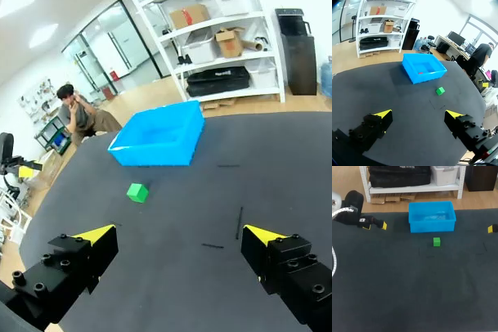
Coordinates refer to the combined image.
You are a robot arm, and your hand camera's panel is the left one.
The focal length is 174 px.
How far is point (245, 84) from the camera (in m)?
1.59
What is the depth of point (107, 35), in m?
2.72
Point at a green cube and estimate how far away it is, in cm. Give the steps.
Position in the image: (136, 192)
Edge pixels: (128, 189), (147, 197)
Span in pixels = sqrt((147 - 128)**2 + (197 - 189)**2) = 21 px
Real span ~ 4.5 cm
Depth = focal length * real span / span in pixels = 174 * 4.5 / 21 = 37.3 cm
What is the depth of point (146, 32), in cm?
267.5
